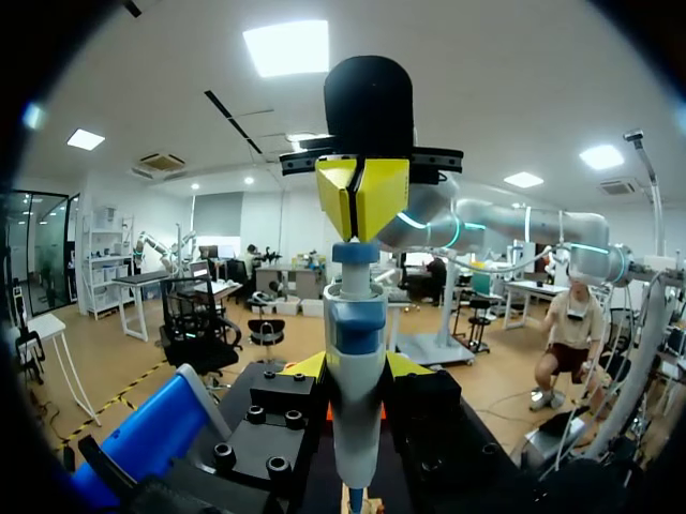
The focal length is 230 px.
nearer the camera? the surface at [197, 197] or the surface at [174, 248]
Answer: the surface at [174, 248]
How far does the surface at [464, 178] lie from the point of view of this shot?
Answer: 3.77 metres
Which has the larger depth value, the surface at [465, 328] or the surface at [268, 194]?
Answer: the surface at [268, 194]
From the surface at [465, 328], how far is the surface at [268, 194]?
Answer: 5.09 metres
